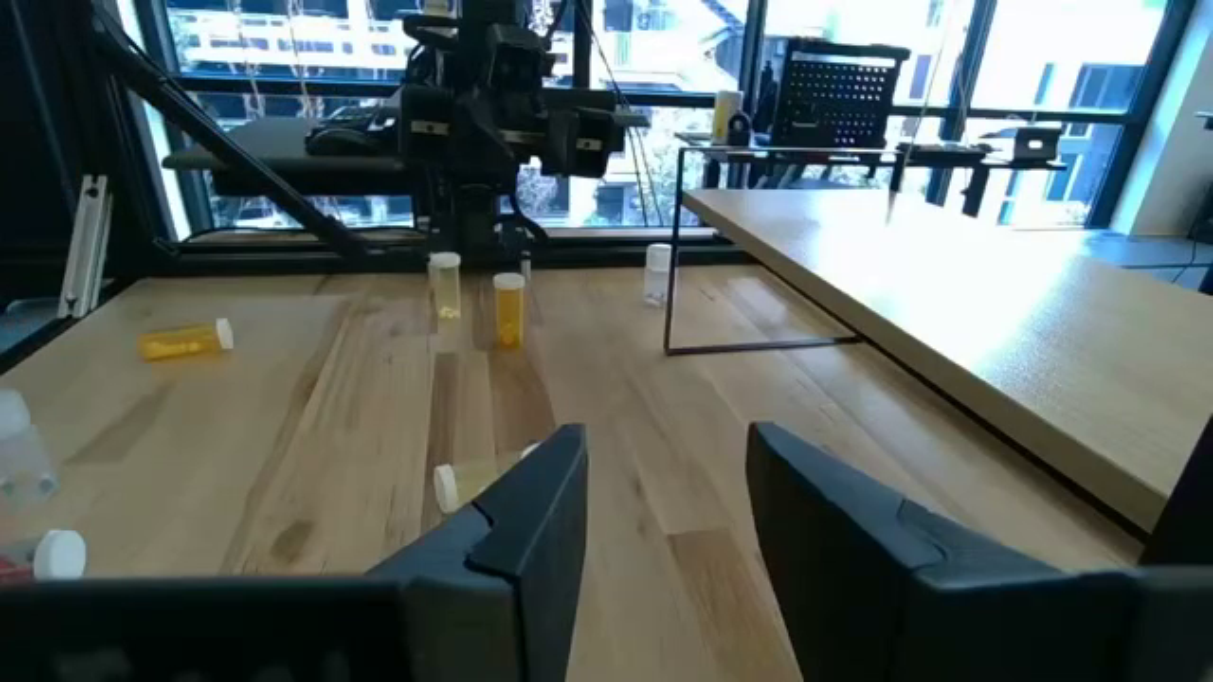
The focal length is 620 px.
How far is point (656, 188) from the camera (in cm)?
371.6
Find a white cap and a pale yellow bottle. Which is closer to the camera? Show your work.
White cap: at (61, 556), depth: about 28.2 cm
Pale yellow bottle: at (506, 283), depth: about 55.7 cm
Compare the depths: 28.2 < 55.7
Closer to the camera: white cap
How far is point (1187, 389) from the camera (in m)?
0.21
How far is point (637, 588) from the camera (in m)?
0.30
